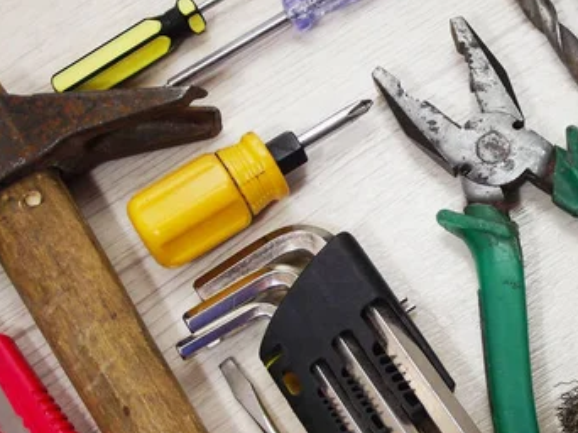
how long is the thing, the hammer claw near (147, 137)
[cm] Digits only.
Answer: 5.9
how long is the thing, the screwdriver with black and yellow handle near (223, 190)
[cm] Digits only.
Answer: 9.0
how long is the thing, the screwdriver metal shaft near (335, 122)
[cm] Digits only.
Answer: 2.9
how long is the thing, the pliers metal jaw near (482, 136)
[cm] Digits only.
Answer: 6.7
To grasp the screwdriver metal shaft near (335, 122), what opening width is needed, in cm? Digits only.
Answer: 0.6
